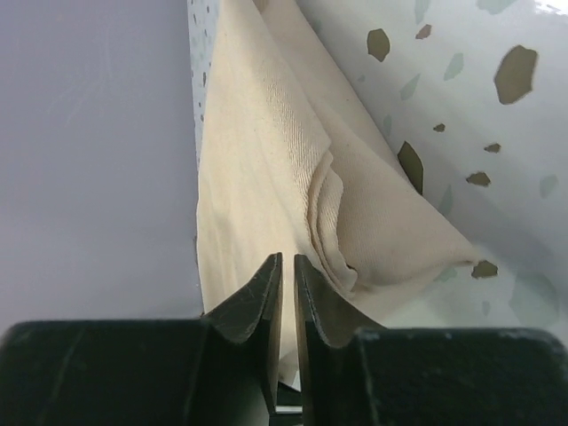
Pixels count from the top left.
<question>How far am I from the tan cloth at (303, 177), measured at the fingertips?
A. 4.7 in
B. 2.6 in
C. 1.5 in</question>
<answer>C. 1.5 in</answer>
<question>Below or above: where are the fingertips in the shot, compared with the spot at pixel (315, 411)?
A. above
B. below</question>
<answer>A. above</answer>
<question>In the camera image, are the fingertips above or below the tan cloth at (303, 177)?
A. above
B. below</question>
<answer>B. below</answer>
